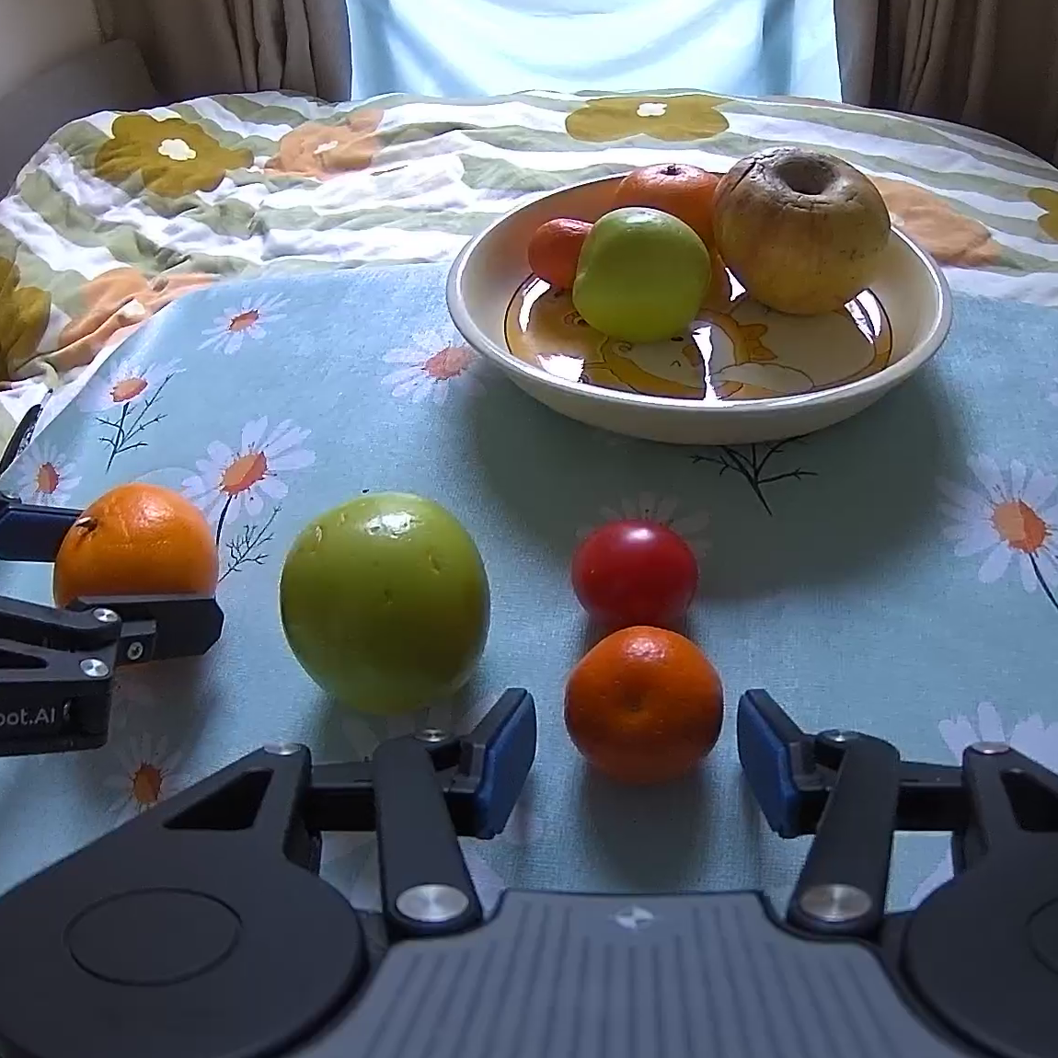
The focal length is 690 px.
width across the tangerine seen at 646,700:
3.6 cm.
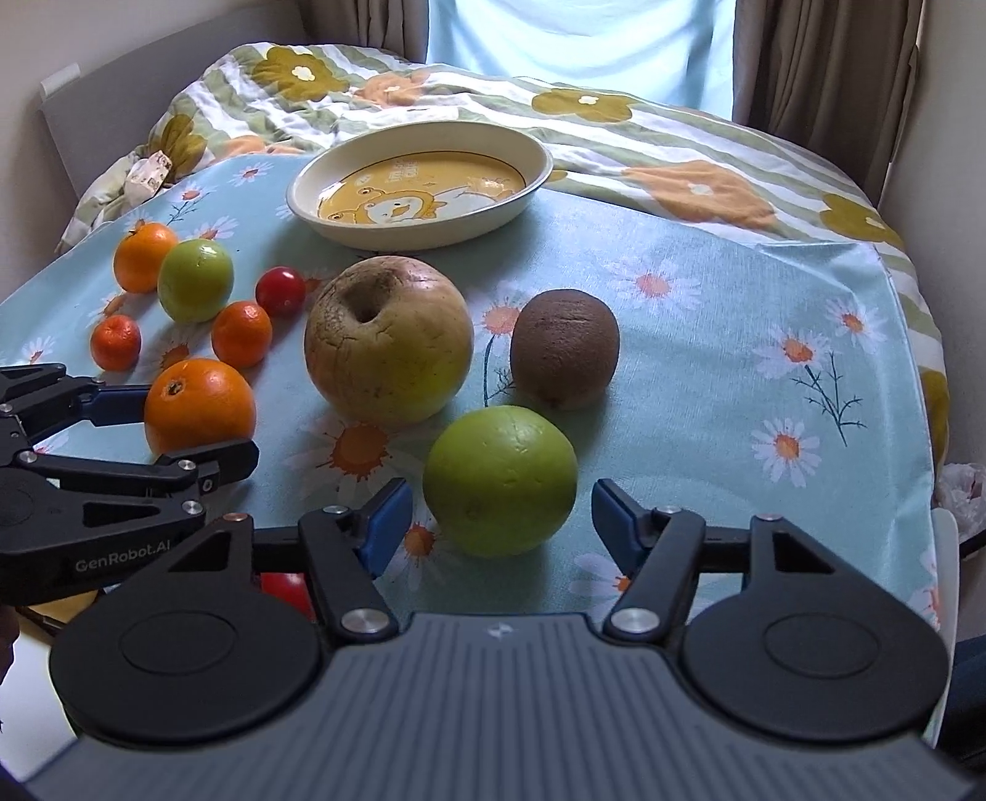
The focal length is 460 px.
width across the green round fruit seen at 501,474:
4.4 cm.
